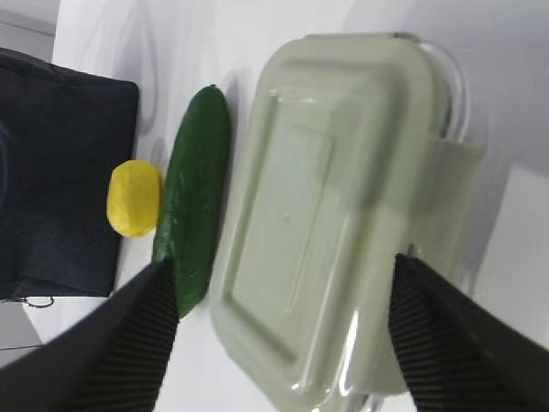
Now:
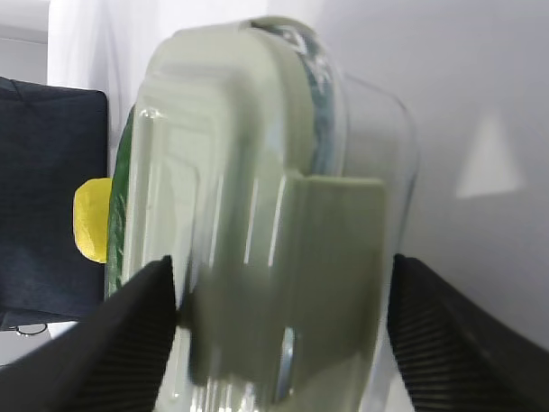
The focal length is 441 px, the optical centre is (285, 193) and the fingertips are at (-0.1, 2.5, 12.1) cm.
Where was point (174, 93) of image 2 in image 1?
[312, 78]
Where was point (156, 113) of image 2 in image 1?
[286, 96]
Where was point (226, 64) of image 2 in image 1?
[379, 62]
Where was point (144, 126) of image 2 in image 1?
[270, 106]
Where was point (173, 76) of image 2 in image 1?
[310, 68]
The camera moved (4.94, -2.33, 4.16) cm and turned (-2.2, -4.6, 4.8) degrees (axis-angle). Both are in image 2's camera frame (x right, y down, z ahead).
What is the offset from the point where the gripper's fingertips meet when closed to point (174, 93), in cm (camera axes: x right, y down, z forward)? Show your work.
Same point in image 1: (312, 78)
Lens distortion: small
Without the rotation = (312, 78) rotated by (2.2, 4.6, -4.8) degrees = (338, 55)
Parallax in x = 338 - 174 = 164 px
Pixels from centre = 338 - 285 = 53 px
Depth = (focal length * move right - pixels from centre * move ahead) / parallax = (441 * 4.94 - 53 * 4.16) / 164 = (2178.54 - 220.48) / 164 = 1958.06 / 164 = 11.9 cm
Right of the camera = (x - centre x) * depth / focal length = (174 - 285) * 11.9 / 441 = -3.0 cm
Down from the camera = (y - centre y) * depth / focal length = (93 - 193) * 11.9 / 441 = -2.7 cm
From the fingertips = (right, down, depth) - fingertips = (-3.0, -2.7, 11.9) - (-0.1, 2.5, 12.1) = (-2.9, -5.2, -0.2) cm
Between the fingers? no
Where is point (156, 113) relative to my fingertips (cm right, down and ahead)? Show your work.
Same point in image 1: (286, 96)
Lens distortion: small
Without the rotation = (286, 96) rotated by (2.2, 4.6, -4.8) degrees = (313, 77)
Parallax in x = 313 - 156 = 157 px
Pixels from centre = 313 - 285 = 28 px
Depth = (focal length * move right - pixels from centre * move ahead) / parallax = (441 * 4.94 - 28 * 4.16) / 157 = (2178.54 - 116.48) / 157 = 2062.06 / 157 = 13.1 cm
Right of the camera = (x - centre x) * depth / focal length = (156 - 285) * 13.1 / 441 = -3.8 cm
Down from the camera = (y - centre y) * depth / focal length = (113 - 193) * 13.1 / 441 = -2.4 cm
From the fingertips = (right, down, depth) - fingertips = (-3.8, -2.4, 13.1) - (-0.1, 2.5, 12.1) = (-3.7, -4.9, 1.0) cm
Between the fingers? no
